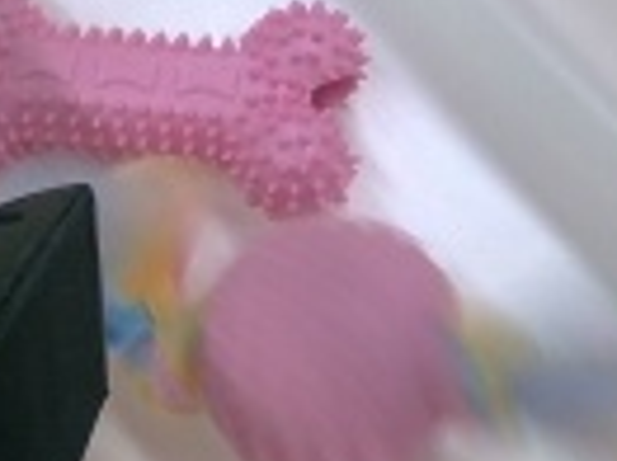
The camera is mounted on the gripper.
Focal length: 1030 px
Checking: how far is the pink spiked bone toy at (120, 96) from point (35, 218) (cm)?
I'd say 17 cm.
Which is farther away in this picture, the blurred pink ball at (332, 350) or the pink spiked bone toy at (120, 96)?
The pink spiked bone toy.
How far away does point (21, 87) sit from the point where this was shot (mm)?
256 mm, roughly.
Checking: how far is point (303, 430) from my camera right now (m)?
About 0.21 m from the camera.
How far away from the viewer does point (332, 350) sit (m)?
About 0.21 m from the camera.
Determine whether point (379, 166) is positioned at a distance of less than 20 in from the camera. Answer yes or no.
Yes
